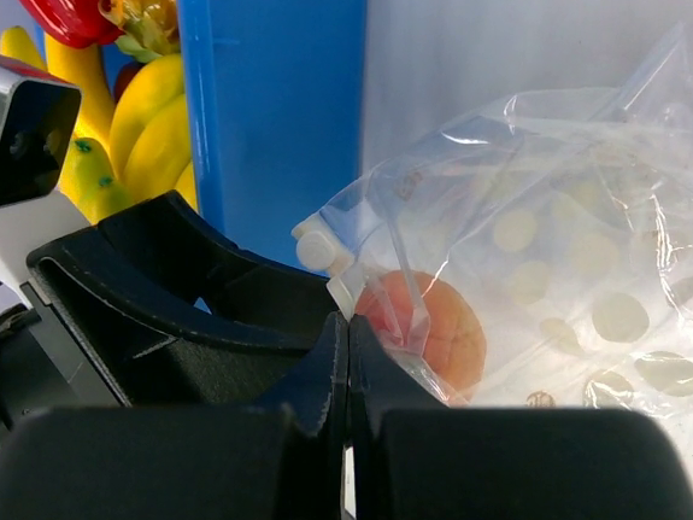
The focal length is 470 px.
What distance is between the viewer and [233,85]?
0.213 meters

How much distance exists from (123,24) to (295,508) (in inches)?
11.42

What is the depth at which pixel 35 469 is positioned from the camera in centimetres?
3.2

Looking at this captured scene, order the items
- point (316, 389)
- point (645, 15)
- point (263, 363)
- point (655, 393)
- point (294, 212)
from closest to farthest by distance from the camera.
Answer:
point (316, 389), point (263, 363), point (645, 15), point (655, 393), point (294, 212)

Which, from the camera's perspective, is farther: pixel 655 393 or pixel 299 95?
pixel 299 95

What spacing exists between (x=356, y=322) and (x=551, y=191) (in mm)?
123

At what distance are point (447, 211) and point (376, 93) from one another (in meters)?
0.113

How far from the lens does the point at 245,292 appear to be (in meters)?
0.218

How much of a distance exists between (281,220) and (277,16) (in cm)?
10.4

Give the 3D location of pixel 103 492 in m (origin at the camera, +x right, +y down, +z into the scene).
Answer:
(-0.016, 0.015, 0.031)

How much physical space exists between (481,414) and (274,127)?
9.07 inches

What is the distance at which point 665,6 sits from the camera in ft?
0.564

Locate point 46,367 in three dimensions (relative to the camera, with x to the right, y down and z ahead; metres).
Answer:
(-0.102, 0.036, 0.160)

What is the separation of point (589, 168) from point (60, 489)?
0.706ft

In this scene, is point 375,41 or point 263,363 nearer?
point 263,363

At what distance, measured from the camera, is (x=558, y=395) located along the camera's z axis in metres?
0.208

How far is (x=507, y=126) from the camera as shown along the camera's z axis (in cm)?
22.1

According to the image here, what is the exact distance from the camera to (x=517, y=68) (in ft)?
0.724

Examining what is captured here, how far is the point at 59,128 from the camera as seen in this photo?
0.166m

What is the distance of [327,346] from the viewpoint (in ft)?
0.367

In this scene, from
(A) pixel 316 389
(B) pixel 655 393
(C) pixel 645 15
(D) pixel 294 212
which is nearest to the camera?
(A) pixel 316 389

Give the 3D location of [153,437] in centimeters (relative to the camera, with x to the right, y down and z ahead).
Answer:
(-1.3, 1.2, 3.3)

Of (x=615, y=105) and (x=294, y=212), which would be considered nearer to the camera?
(x=615, y=105)
